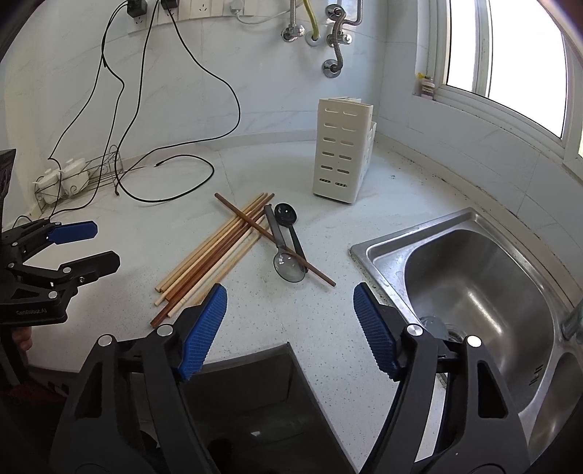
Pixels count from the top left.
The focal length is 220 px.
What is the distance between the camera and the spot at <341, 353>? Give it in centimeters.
17.9 cm

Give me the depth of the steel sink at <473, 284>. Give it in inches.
14.6 in

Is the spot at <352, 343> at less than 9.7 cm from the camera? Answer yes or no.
no

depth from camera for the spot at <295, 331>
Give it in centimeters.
19.8 cm

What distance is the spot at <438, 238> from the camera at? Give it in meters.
0.333 m

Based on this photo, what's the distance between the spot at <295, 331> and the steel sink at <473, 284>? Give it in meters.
0.447 m

